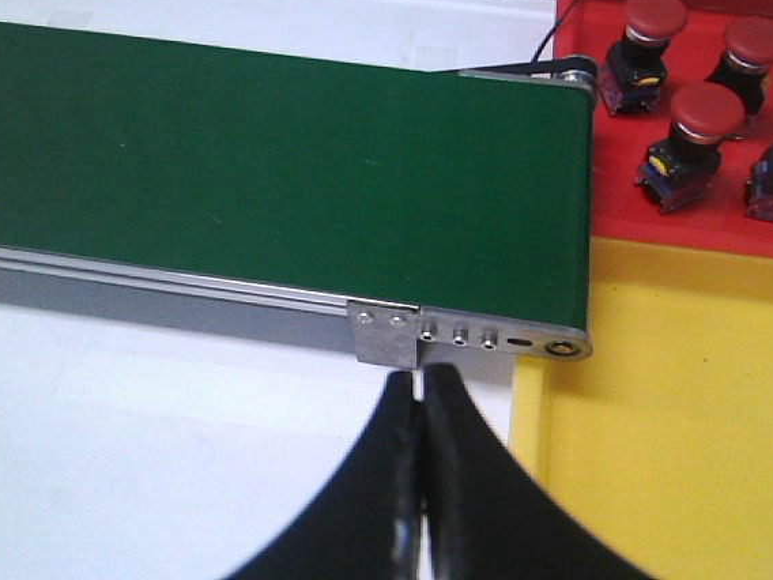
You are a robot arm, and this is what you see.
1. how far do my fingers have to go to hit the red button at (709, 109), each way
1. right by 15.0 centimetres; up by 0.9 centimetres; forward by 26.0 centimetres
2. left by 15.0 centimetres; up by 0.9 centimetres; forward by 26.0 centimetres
1
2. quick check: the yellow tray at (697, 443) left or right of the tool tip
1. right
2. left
1
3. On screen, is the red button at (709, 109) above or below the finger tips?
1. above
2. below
1
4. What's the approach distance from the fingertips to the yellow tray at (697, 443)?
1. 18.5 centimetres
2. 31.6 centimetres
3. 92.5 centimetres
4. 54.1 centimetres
1
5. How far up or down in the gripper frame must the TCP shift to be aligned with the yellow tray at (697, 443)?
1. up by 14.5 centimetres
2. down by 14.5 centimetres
2
